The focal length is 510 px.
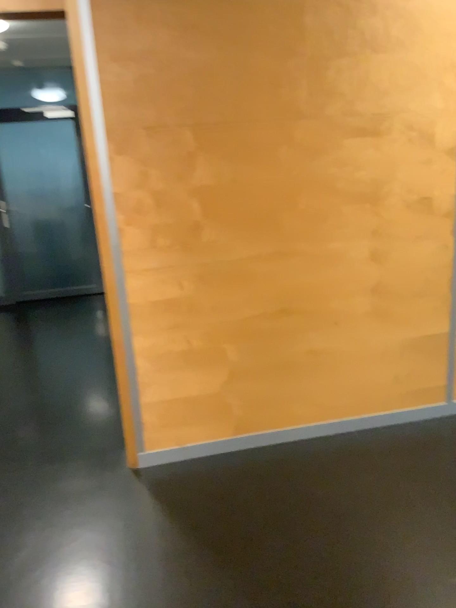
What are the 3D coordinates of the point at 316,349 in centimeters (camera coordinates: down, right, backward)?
(26, 44, -252)

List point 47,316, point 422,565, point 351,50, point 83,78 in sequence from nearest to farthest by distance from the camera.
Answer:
point 422,565 < point 83,78 < point 351,50 < point 47,316

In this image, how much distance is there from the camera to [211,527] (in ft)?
6.50

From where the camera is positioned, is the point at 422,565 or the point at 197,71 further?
the point at 197,71

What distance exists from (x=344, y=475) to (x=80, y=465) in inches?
49.2

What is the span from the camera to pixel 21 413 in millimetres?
3037

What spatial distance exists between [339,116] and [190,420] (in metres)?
1.58

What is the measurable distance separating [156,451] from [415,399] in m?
1.39

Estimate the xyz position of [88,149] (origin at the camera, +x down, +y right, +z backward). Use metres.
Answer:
(-0.60, -0.57, -2.06)

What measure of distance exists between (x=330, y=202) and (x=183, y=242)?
2.32 ft

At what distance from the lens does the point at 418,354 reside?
2.65 m

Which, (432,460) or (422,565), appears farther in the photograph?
(432,460)

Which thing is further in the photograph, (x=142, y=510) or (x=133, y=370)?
(x=133, y=370)

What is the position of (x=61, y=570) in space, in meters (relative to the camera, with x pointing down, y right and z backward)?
(0.99, -0.60, -1.83)

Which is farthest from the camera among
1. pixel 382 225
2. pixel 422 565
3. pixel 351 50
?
pixel 382 225

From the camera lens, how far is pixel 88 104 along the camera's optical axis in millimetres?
2020

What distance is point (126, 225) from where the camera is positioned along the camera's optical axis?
7.12 ft

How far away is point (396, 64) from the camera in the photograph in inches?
88.1

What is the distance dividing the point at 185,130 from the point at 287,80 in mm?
488

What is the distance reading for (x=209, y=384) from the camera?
2.44m

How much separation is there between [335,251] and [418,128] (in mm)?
677

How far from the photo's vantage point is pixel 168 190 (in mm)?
2168

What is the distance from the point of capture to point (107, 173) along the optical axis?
6.88ft
